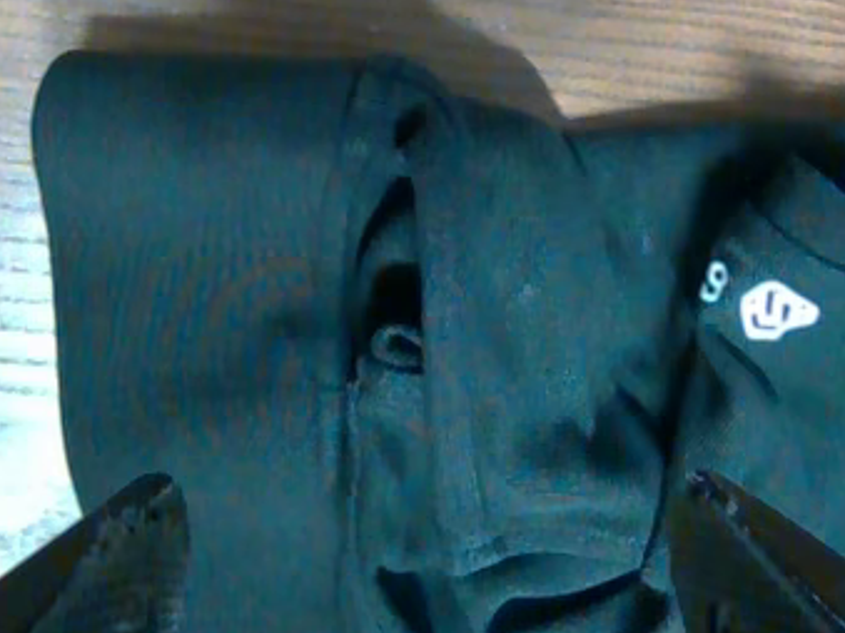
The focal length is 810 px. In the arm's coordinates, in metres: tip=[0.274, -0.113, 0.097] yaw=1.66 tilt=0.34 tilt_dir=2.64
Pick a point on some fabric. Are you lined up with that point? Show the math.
Fabric: at (434, 315)
Spot straight below the gripper: (353, 313)
Gap right in the image ≈ 0.016 m
Gap up in the image ≈ 0.003 m
Image right, in the arm's axes = (cos(yaw), sin(yaw)) = (cos(1.66), sin(1.66)) = (-0.089, 0.996)
Image up, in the arm's axes = (-sin(yaw), cos(yaw)) = (-0.996, -0.089)
Move = gap right · image right + gap up · image up = 0.016 · (-0.089, 0.996) + 0.003 · (-0.996, -0.089) = (-0.004, 0.016) m
Target = tip + move = (0.274, -0.113) + (-0.004, 0.016) = (0.270, -0.097) m
Distance to move = √((-0.004)² + 0.016²) = 0.016 m
Lined up (within 0.02 m)? 0.016 < 0.02, so yes
